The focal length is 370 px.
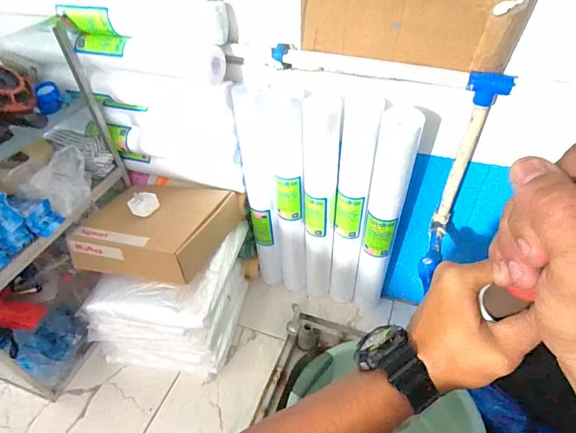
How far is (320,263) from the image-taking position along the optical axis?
2.820 ft

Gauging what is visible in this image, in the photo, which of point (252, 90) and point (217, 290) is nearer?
point (252, 90)

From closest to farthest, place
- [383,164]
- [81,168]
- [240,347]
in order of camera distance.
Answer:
[383,164] → [81,168] → [240,347]

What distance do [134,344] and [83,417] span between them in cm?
17.9

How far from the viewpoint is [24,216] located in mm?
634

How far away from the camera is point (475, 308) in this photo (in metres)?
0.266

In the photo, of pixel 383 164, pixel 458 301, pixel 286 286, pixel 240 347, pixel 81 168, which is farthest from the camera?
pixel 286 286

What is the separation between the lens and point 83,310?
2.332ft

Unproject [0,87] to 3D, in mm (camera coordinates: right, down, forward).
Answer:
(-484, -217, 634)

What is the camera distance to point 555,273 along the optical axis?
170 mm

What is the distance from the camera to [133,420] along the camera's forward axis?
734mm

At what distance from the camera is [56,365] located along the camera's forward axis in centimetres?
78.3

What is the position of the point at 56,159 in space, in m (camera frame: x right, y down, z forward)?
(-0.437, -0.108, 0.707)

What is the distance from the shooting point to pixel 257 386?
779mm

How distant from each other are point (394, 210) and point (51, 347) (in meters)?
0.750

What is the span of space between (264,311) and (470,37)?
2.240ft

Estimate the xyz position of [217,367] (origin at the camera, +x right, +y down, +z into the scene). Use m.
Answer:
(-0.145, 0.310, 0.764)

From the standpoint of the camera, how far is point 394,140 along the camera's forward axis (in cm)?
56.5

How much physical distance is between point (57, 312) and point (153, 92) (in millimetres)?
517

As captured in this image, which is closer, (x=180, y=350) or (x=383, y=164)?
(x=383, y=164)

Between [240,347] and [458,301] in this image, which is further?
[240,347]

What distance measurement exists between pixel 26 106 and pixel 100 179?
0.180 meters

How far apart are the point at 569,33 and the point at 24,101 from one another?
32.83 inches
